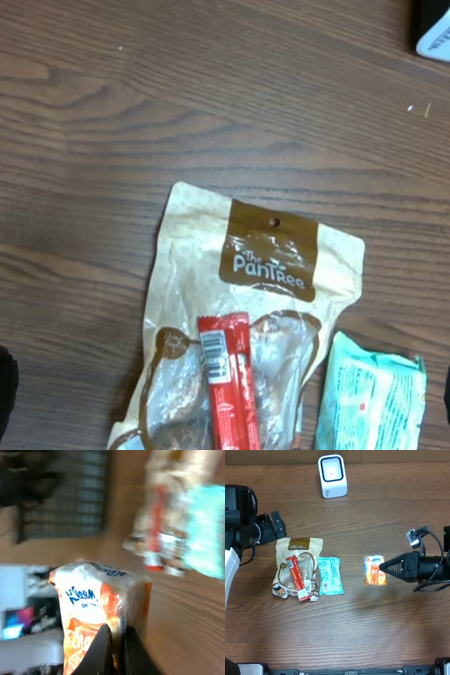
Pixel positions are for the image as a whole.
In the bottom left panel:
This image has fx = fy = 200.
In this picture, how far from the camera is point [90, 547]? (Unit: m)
about 0.865 m
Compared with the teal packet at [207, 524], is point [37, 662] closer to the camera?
no
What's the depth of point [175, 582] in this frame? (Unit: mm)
about 362 mm
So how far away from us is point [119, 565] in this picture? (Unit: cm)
about 59.3 cm
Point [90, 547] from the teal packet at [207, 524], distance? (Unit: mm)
about 640 mm
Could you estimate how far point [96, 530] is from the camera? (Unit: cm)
about 64.2 cm
